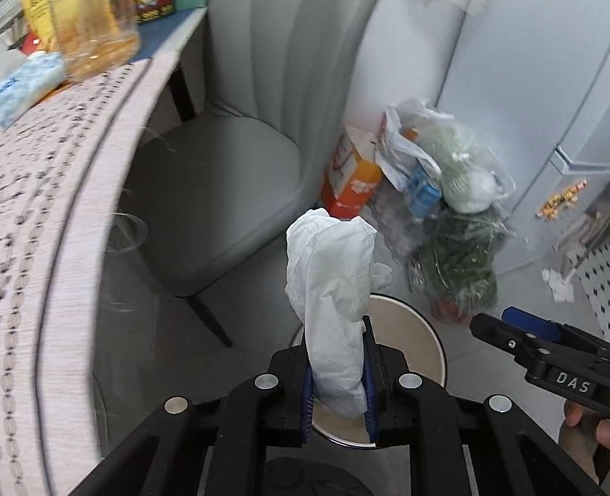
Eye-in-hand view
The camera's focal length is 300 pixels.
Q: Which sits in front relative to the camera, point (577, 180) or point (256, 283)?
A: The nearer one is point (577, 180).
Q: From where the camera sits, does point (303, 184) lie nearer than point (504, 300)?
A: yes
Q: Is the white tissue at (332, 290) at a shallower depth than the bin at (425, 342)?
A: yes
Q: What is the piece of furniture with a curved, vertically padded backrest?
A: It is an upholstered chair.
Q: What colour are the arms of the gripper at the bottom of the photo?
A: Mainly black.
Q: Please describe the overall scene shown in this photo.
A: A gripper holds a crumpled white tissue above a round, open container on a grey floor. A table with a patterned covering stands on the left beside an upholstered chair. In the background, an orange and white box and several plastic bags rest on the floor near a pale cabinet or appliance.
